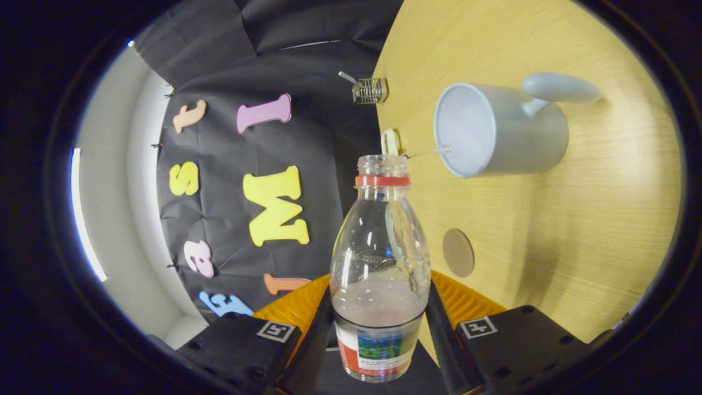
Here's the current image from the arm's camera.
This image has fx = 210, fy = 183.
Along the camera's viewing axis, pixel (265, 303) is 0.88 m out.
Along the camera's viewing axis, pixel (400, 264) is 0.10 m out.
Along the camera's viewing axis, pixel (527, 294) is 0.15 m out.
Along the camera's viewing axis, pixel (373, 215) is 0.10 m out.
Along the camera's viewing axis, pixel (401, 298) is 0.09 m out.
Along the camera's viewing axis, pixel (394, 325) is 0.09 m out.
